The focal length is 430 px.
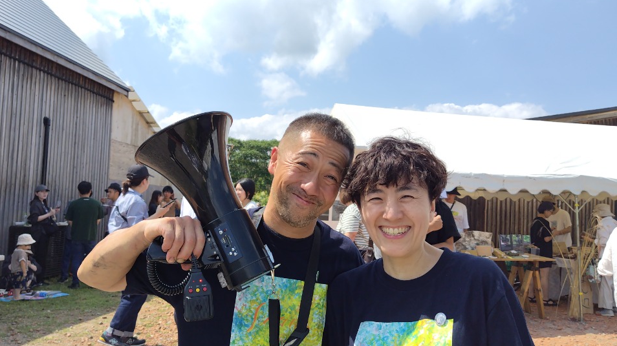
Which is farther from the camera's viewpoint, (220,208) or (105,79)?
(105,79)

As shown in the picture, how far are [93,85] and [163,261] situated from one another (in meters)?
12.4

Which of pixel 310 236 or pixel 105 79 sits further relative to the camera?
pixel 105 79

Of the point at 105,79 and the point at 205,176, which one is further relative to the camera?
the point at 105,79

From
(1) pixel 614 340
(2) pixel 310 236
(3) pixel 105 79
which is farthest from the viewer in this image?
(3) pixel 105 79

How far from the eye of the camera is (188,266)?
149 cm

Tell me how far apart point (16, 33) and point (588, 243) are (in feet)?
40.6

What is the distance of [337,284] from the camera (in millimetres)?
1644

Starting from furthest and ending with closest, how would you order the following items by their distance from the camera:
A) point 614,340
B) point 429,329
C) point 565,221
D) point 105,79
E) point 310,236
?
point 105,79 > point 565,221 > point 614,340 > point 310,236 > point 429,329

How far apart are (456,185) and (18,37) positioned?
30.6 feet

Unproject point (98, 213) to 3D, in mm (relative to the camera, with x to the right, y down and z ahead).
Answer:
(-4315, 846, 8744)

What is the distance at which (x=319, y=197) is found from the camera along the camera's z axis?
68.1 inches

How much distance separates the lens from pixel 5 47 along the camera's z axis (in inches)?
366

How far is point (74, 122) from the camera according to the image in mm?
11445

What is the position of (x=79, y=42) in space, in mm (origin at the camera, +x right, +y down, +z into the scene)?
(-6702, -3801, 12590)

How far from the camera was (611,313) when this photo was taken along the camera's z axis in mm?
8151

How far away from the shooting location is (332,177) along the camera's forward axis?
70.3 inches

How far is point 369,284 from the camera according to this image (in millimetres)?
1573

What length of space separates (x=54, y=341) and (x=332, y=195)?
5.28 m

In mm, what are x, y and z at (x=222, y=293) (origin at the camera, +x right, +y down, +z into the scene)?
(-324, 457, 1617)

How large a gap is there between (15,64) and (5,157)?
2.13 meters

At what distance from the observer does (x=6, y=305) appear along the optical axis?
6.91 meters

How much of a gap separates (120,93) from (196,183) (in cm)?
1341
